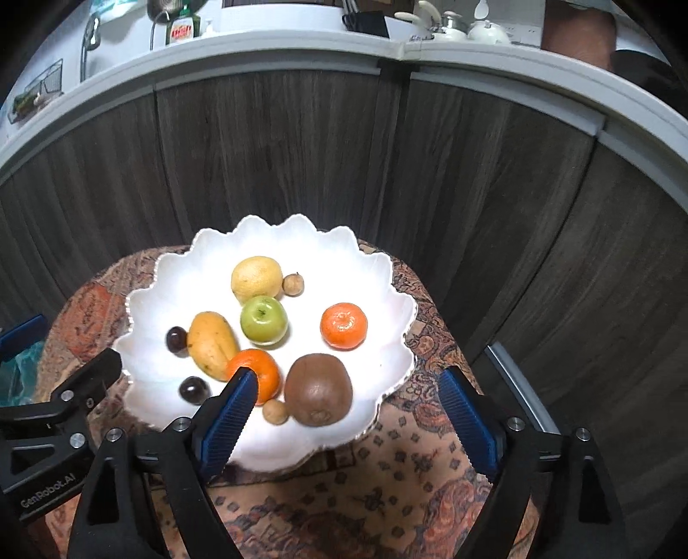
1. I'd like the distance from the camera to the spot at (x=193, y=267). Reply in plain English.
Seen from the camera, the spot at (x=193, y=267) lies at a depth of 28 cm.
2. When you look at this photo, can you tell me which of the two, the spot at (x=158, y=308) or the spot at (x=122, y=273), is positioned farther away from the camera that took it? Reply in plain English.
Depth comparison of the spot at (x=158, y=308) and the spot at (x=122, y=273): the farther is the spot at (x=122, y=273).
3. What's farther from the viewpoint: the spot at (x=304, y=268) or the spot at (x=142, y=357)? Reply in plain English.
Of the spot at (x=304, y=268) and the spot at (x=142, y=357), the one farther from the camera is the spot at (x=304, y=268).
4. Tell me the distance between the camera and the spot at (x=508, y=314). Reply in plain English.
The distance from the camera to the spot at (x=508, y=314) is 32 cm.
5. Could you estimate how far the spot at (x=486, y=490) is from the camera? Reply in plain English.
The distance from the camera to the spot at (x=486, y=490) is 17 cm.
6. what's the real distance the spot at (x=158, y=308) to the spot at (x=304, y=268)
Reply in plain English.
The straight-line distance between the spot at (x=158, y=308) and the spot at (x=304, y=268) is 18 cm.
